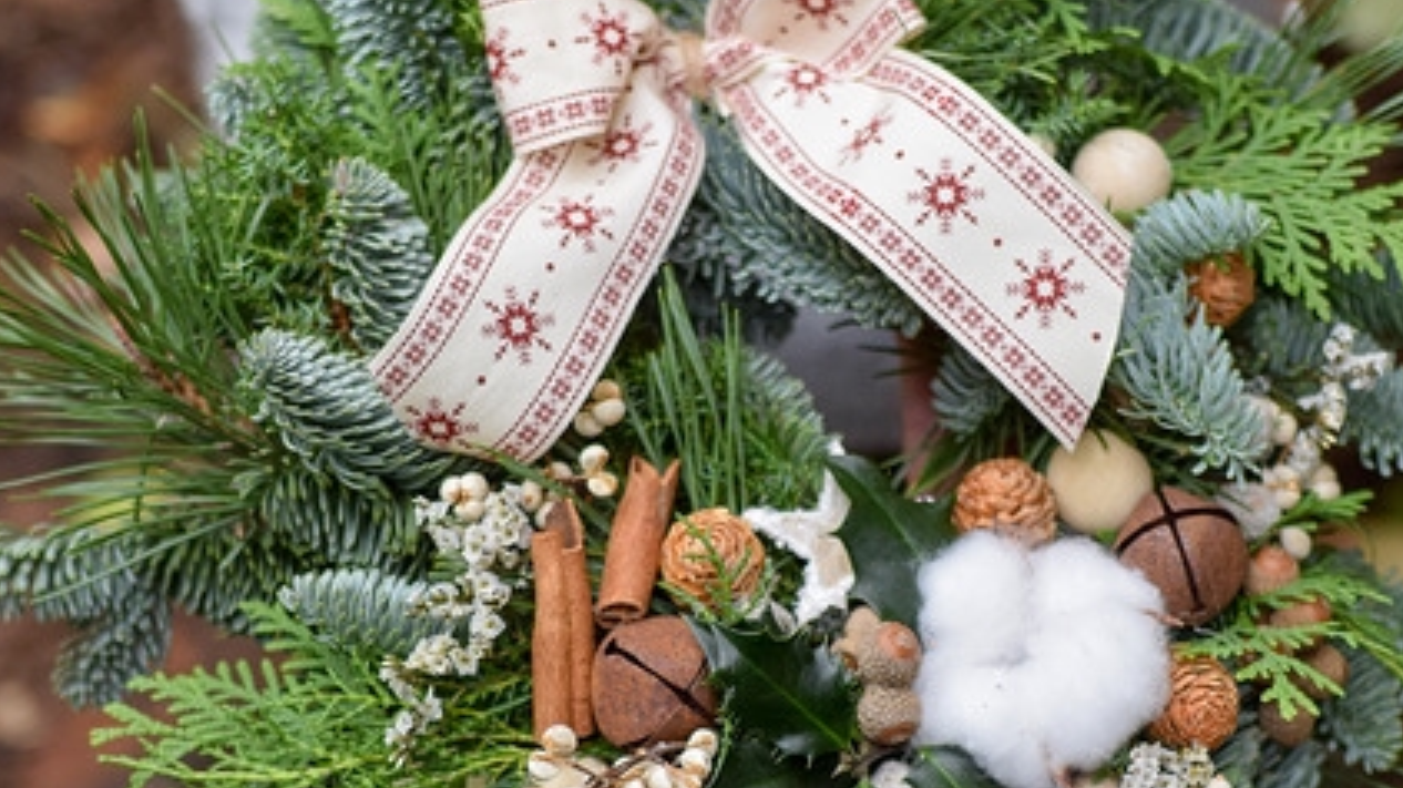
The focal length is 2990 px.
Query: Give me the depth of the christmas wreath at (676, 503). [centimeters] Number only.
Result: 69.1
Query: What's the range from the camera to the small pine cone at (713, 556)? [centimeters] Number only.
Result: 65.3
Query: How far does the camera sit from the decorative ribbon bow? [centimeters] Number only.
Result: 69.0
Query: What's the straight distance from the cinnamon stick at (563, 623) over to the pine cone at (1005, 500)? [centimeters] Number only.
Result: 10.2
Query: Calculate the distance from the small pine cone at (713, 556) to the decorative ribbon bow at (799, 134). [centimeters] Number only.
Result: 10.5
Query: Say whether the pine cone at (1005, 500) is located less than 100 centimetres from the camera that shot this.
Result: yep
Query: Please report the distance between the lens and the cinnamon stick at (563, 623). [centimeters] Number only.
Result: 66.1
